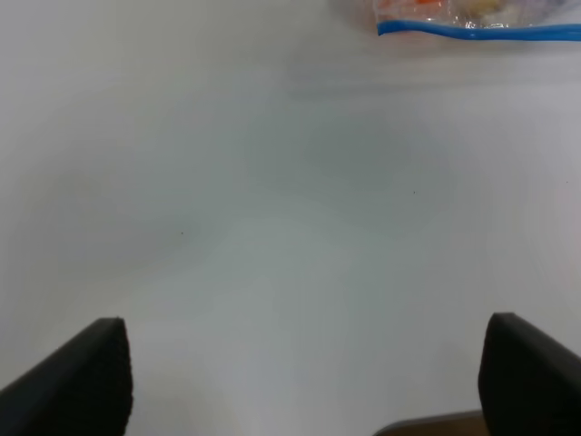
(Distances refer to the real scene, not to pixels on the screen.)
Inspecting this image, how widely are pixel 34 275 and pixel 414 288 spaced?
26.1 cm

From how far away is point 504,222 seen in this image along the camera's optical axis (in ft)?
1.319

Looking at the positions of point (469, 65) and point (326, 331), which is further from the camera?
point (469, 65)

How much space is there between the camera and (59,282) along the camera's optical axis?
1.253 feet

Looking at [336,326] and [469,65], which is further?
[469,65]

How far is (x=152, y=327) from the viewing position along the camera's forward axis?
14.26 inches

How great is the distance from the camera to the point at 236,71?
0.509 m

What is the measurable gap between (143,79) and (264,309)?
26.1 cm

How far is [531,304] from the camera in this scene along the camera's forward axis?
36.5 centimetres

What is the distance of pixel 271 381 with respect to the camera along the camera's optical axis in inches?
13.43

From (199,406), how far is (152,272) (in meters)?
0.099

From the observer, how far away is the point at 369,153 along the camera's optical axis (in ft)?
1.451

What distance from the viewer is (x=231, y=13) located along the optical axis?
573mm

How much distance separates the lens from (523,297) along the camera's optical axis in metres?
0.368

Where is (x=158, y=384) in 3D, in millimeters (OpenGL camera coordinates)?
(-80, -104, -341)

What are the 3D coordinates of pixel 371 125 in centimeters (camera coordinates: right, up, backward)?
(6.9, 7.4, -46.1)

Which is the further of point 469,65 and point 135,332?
point 469,65

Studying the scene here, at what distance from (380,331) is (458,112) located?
0.697 ft

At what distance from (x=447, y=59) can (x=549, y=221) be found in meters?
0.190

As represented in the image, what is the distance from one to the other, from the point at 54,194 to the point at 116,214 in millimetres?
54

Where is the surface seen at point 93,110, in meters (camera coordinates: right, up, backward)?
(-0.169, 0.090, -0.480)
